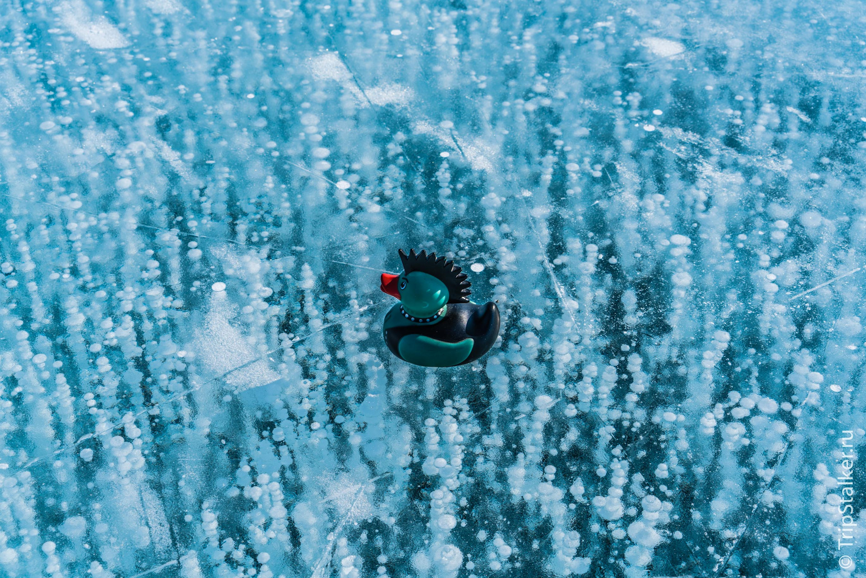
(1) In this image, is the rubber duck toy narrower than 0.04 metres?
Solution: No.
